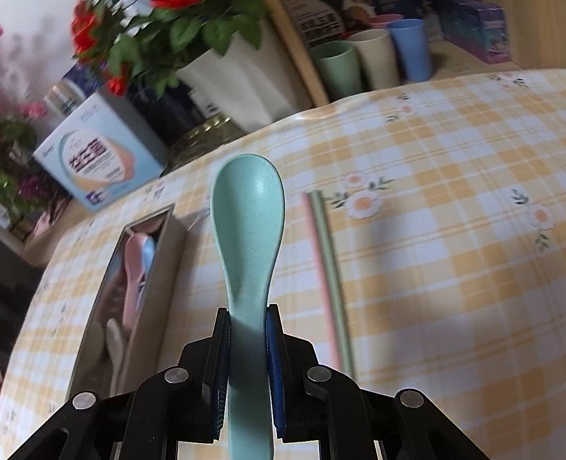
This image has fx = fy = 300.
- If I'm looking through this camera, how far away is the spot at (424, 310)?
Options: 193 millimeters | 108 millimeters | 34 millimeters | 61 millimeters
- 193 millimeters
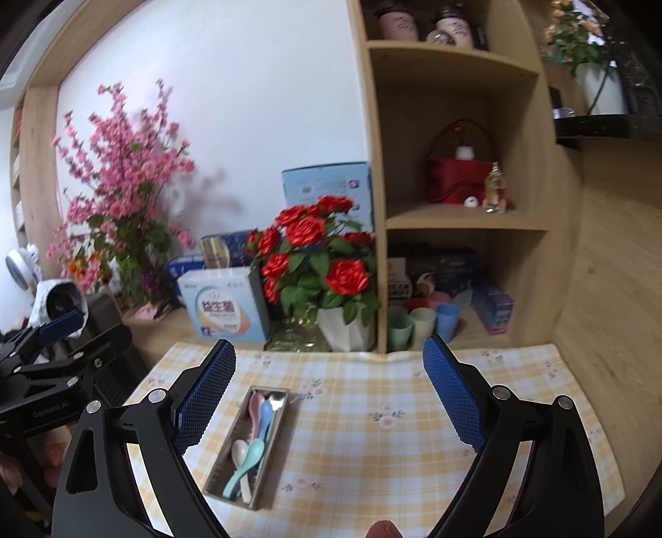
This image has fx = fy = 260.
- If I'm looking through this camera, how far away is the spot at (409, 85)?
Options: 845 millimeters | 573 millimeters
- 573 millimeters
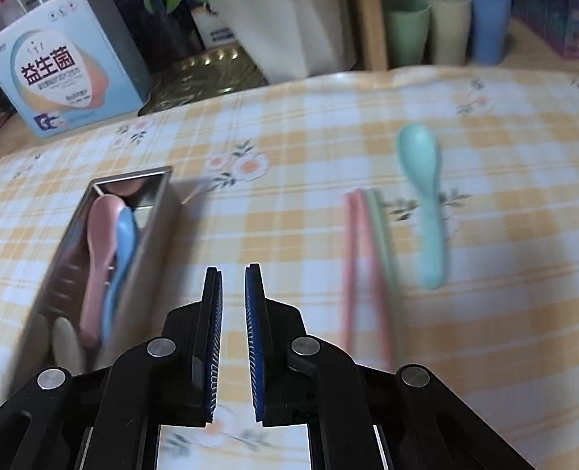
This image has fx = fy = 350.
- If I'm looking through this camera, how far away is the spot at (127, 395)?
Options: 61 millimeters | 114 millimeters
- 61 millimeters
